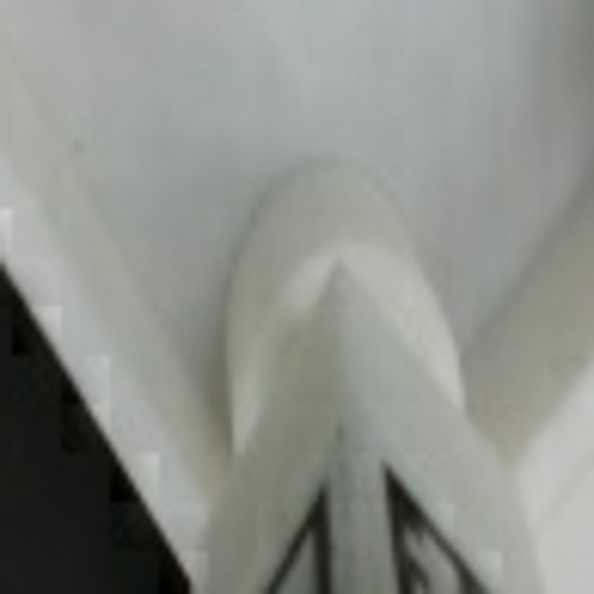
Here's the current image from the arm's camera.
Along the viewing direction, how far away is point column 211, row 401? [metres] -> 0.166
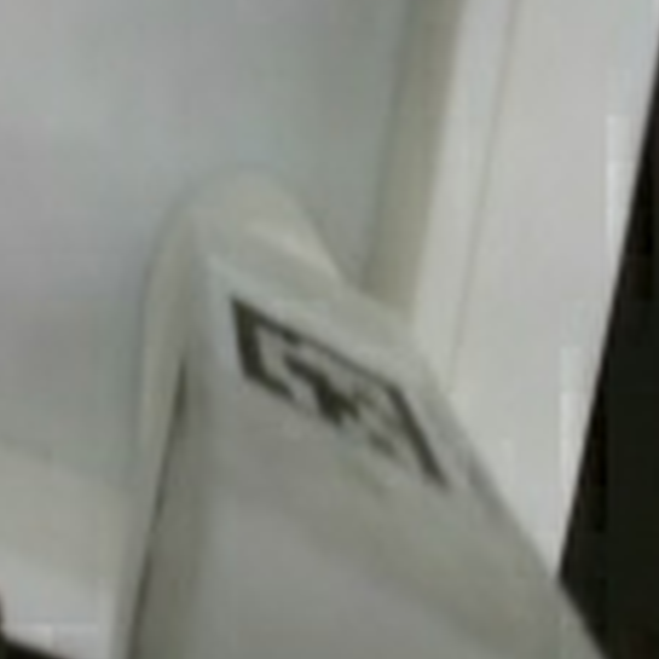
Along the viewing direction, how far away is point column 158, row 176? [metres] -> 0.150
